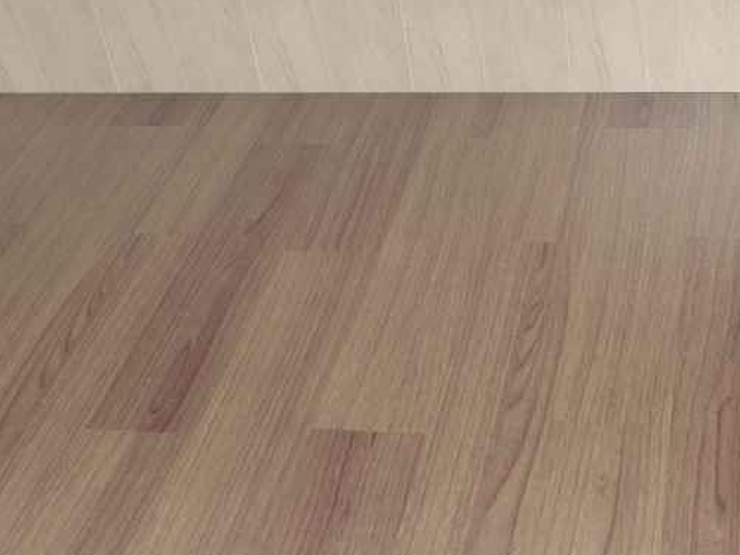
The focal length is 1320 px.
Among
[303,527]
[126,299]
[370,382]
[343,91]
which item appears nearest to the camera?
[303,527]

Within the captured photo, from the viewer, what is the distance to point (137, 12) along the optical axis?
2548 mm

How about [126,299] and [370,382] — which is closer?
[370,382]

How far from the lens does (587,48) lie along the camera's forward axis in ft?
7.73

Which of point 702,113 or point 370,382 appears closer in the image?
point 370,382

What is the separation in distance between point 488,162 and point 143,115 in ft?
2.39

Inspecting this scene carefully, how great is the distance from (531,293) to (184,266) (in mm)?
574

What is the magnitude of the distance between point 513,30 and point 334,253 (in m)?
0.58

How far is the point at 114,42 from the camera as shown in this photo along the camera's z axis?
260cm

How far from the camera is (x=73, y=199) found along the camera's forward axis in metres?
2.37

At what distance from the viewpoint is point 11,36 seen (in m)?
2.65

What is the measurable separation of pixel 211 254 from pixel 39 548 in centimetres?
62

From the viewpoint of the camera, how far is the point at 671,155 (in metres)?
2.20

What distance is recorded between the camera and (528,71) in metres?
2.42

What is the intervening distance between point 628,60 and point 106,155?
98 cm

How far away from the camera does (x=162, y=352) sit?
199 cm

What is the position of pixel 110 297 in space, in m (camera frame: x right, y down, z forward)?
(-0.40, 0.03, 2.12)

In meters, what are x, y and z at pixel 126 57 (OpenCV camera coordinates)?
(-0.47, -0.43, 2.62)

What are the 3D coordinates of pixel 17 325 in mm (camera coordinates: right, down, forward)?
(-540, 73, 2094)

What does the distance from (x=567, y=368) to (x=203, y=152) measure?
0.92m

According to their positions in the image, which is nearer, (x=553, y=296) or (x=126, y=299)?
(x=553, y=296)

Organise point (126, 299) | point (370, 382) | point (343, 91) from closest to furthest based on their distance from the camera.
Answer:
point (370, 382)
point (126, 299)
point (343, 91)

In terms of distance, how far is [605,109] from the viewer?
236 centimetres
